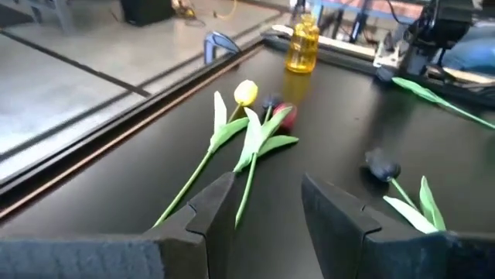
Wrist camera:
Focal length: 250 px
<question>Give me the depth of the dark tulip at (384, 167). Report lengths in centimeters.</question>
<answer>31.3</answer>
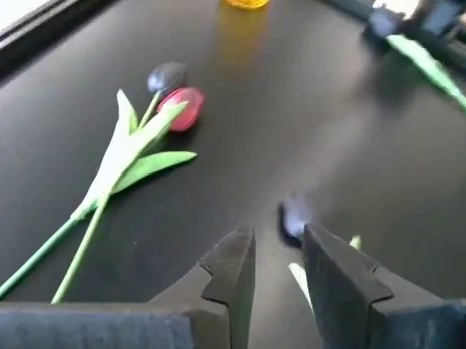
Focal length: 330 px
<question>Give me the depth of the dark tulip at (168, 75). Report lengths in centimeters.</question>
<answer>31.4</answer>
